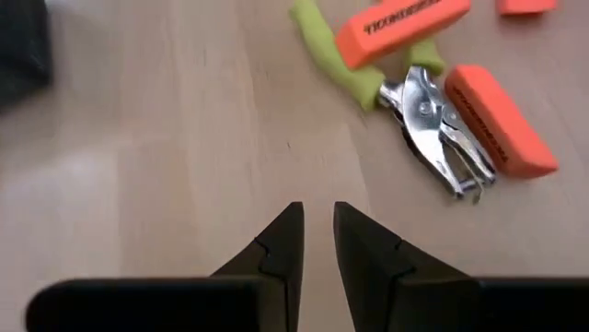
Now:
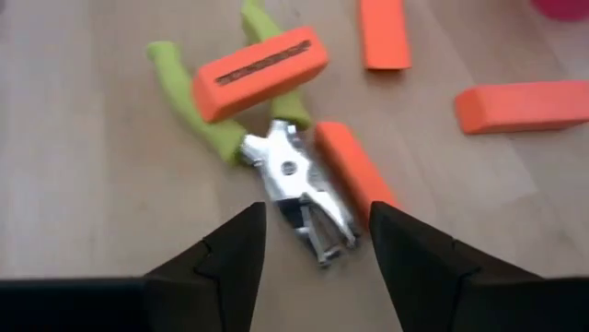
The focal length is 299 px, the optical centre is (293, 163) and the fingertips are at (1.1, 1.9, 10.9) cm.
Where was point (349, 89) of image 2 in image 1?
[482, 36]
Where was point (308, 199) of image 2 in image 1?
[443, 137]
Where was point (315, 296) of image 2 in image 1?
[449, 222]
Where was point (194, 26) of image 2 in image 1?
out of view
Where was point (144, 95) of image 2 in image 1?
[284, 50]
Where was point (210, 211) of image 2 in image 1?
[347, 151]
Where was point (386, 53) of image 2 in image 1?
out of view
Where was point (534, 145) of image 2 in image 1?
out of view
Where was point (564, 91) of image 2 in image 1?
out of view
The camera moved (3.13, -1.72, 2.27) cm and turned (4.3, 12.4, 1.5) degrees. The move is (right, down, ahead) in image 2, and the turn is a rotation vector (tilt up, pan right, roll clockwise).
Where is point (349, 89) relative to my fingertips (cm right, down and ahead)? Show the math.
Same point in image 1: (482, 36)
Lens distortion: small
Without the rotation = (482, 36) rotated by (-4.3, -12.4, -1.5) degrees = (395, 69)
Disparity in x = 395 - 349 = 46 px
Pixels from centre = 395 - 293 = 102 px
Depth = (focal length * move right - pixels from centre * move ahead) / disparity = (299 * 3.13 - 102 * 2.27) / 46 = (935.87 - 231.54) / 46 = 704.33 / 46 = 15.3 cm
Right of the camera = (x - centre x) * depth / focal length = (349 - 293) * 15.3 / 299 = 2.9 cm
Down from the camera = (y - centre y) * depth / focal length = (89 - 163) * 15.3 / 299 = -3.8 cm
Offset = (right, down, depth) - fingertips = (2.9, -3.8, 15.3) - (1.1, 1.9, 10.9) = (1.8, -5.7, 4.4) cm
Would the fingertips close on that exact spot? no
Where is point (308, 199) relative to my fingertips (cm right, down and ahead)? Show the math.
Same point in image 1: (443, 137)
Lens distortion: small
Without the rotation = (443, 137) rotated by (-4.3, -12.4, -1.5) degrees = (368, 158)
Disparity in x = 368 - 308 = 60 px
Pixels from centre = 368 - 293 = 75 px
Depth = (focal length * move right - pixels from centre * move ahead) / disparity = (299 * 3.13 - 75 * 2.27) / 60 = (935.87 - 170.25) / 60 = 765.62 / 60 = 12.8 cm
Right of the camera = (x - centre x) * depth / focal length = (308 - 293) * 12.8 / 299 = 0.6 cm
Down from the camera = (y - centre y) * depth / focal length = (199 - 163) * 12.8 / 299 = 1.5 cm
Offset = (right, down, depth) - fingertips = (0.6, 1.5, 12.8) - (1.1, 1.9, 10.9) = (-0.5, -0.4, 1.9) cm
Would the fingertips close on that exact spot? no
